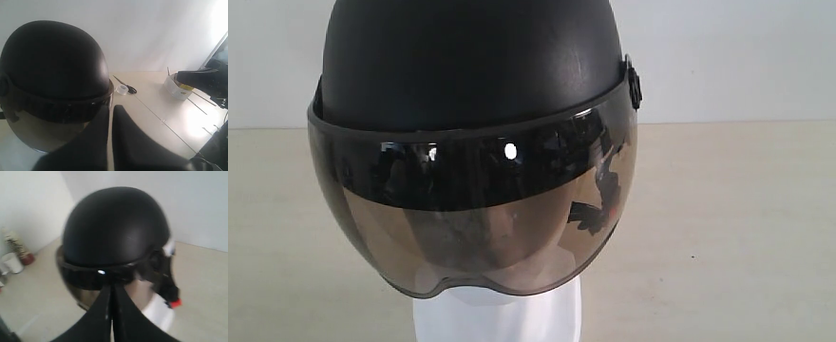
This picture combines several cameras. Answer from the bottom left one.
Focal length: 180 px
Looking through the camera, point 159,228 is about 297 millimeters away.
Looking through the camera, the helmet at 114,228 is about 266 millimeters away.
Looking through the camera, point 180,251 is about 745 millimeters away.
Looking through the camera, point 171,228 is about 784 millimeters away.
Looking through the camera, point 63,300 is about 681 millimeters away.
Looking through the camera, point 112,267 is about 261 millimeters away.
